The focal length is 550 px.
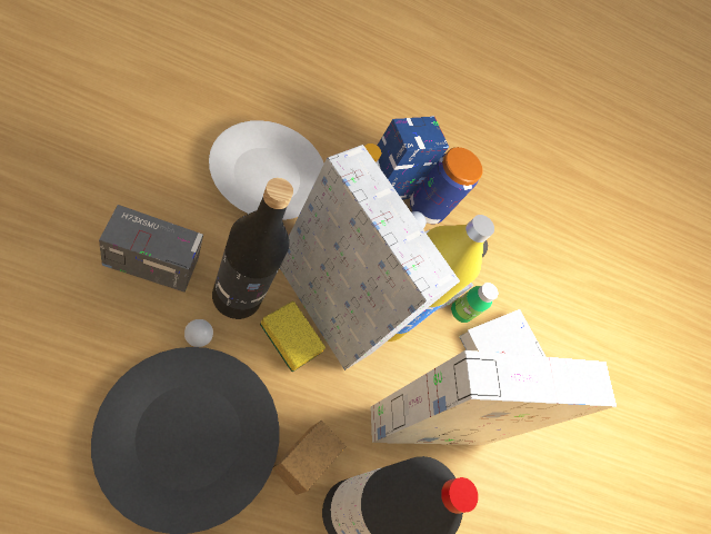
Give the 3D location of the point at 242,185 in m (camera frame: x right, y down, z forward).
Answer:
(-0.192, -0.139, 0.930)

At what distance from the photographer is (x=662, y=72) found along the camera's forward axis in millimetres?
1584

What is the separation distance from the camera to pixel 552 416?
678mm

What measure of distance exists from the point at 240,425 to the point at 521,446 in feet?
1.514

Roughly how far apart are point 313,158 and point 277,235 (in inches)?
14.65

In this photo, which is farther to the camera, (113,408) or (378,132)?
(378,132)

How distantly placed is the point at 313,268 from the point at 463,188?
313mm

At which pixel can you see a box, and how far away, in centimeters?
(491,398), 58.2 centimeters

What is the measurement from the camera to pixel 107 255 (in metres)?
0.762

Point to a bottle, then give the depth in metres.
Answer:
[253,254], 0.659 metres

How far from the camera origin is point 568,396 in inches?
24.29

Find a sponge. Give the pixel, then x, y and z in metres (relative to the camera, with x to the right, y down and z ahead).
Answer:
[292,336], at (-0.094, 0.104, 0.817)

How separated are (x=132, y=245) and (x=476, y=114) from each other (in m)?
0.812

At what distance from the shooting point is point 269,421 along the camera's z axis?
76.3cm

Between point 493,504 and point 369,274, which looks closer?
point 369,274

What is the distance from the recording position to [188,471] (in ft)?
2.338

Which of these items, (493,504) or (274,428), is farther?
(493,504)

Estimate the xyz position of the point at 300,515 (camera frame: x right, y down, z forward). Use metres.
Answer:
(-0.074, 0.336, 0.739)

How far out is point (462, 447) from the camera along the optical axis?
0.863m

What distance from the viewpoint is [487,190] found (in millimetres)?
1130
